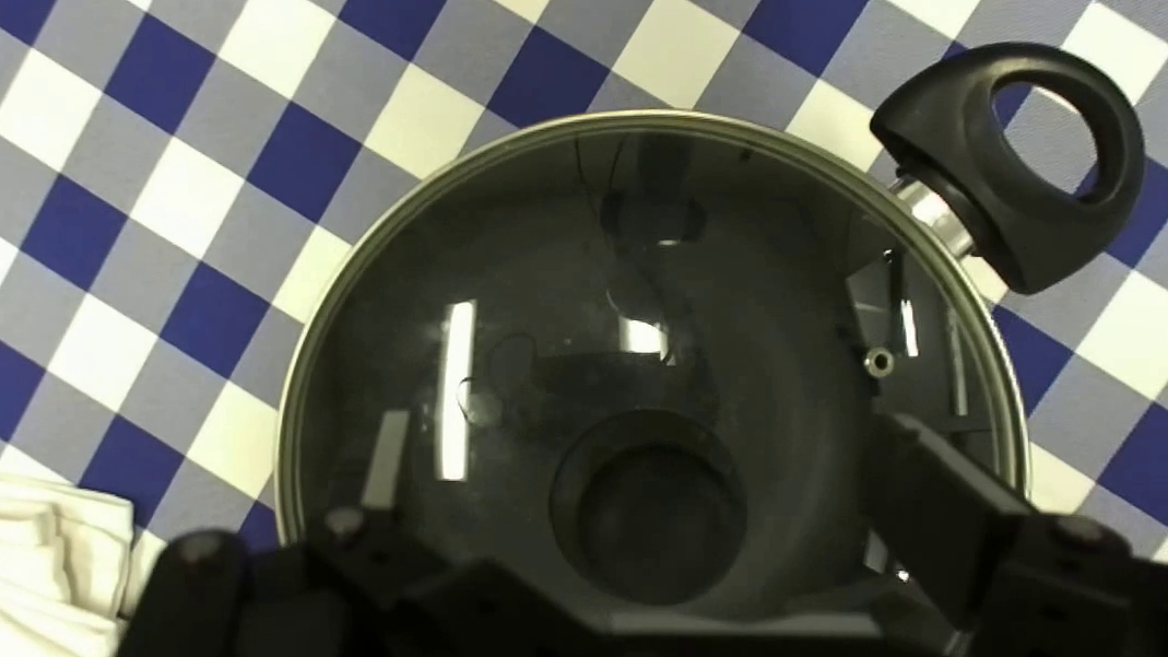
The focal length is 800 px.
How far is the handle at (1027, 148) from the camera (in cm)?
25.9
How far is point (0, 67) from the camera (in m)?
0.387
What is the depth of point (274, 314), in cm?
38.7
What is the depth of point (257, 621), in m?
0.108
